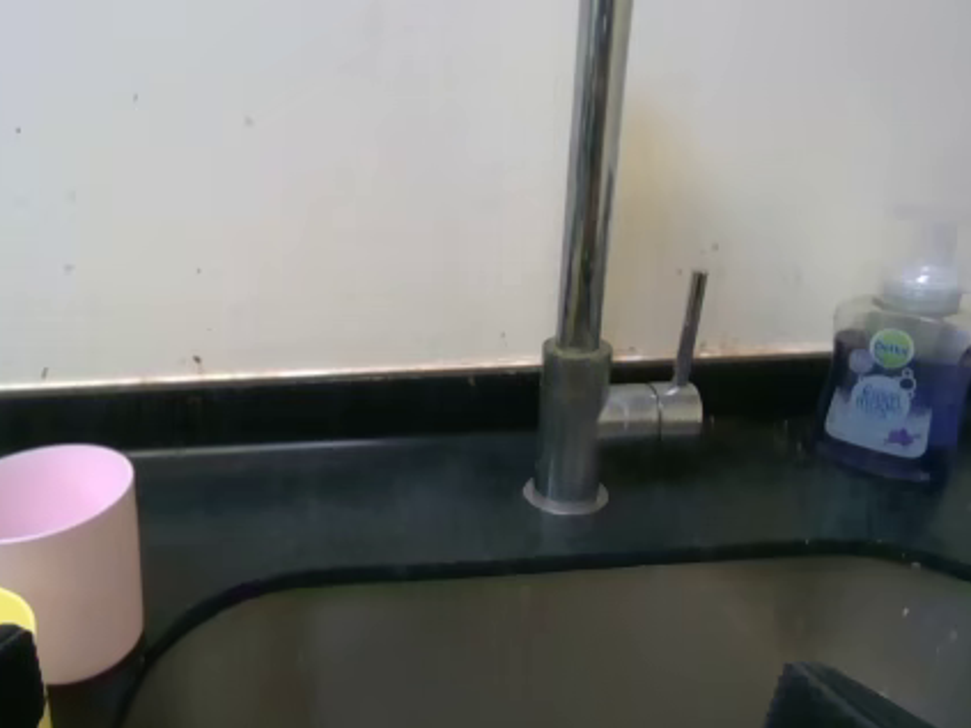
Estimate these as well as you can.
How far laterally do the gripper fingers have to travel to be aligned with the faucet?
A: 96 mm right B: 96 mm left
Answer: A
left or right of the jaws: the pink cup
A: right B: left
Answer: B
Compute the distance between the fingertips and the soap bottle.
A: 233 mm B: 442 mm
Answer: B
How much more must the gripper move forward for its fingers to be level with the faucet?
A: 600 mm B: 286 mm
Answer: B
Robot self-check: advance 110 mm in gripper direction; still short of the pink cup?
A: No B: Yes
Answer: B
